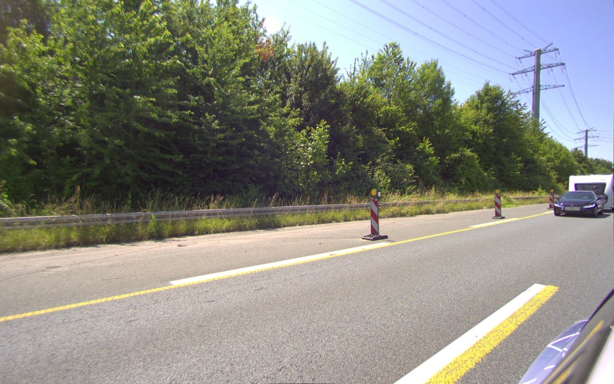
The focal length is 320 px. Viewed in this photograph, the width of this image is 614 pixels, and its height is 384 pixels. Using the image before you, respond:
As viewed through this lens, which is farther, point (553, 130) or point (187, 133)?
point (553, 130)

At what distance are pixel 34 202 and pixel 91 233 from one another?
473 centimetres

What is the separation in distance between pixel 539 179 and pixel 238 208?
4537 cm

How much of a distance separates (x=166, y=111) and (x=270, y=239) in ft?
23.1

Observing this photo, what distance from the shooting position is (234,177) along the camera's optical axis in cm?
1707

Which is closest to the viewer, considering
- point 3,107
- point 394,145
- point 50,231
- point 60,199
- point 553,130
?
point 50,231

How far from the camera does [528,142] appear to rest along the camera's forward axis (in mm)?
46270

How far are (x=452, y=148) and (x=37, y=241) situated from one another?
3575cm

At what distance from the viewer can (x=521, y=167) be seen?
1638 inches

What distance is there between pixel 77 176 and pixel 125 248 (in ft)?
18.5

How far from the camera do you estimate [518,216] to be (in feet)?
54.8

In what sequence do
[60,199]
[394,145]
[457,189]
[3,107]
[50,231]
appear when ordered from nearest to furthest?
[50,231]
[60,199]
[3,107]
[394,145]
[457,189]

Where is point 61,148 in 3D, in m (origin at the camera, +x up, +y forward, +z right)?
(1.58, 13.18, -10.03)

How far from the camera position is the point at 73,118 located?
12.3m

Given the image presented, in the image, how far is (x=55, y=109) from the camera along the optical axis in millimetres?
12865

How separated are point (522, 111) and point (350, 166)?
42152 mm

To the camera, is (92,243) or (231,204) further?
(231,204)

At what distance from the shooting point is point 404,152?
27.1 m

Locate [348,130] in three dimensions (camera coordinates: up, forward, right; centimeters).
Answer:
(406, 2315, 332)

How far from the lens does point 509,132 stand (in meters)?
44.2

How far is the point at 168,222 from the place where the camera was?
10.3 meters

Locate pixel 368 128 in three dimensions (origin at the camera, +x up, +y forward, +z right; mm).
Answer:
(4866, 26913, 5540)

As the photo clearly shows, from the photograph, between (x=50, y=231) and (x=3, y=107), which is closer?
(x=50, y=231)
